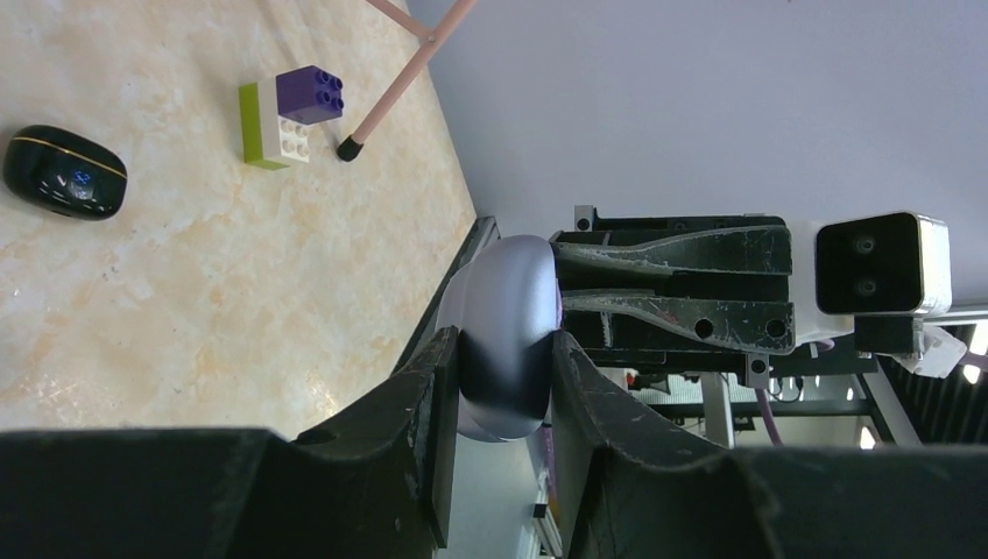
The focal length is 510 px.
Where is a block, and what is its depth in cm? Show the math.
Position in the image: (310, 87)
Edges: (277, 97), (340, 92)
Span in the image = √((340 - 277)² + (97 - 92)²) = 63 px
Physical span ≈ 4.9 cm
Distance from the camera = focal length × physical span / span in the image = 510 × 4.9 / 63 = 39.7 cm
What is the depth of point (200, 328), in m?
0.36
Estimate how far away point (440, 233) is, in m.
0.75
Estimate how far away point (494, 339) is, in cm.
13.7
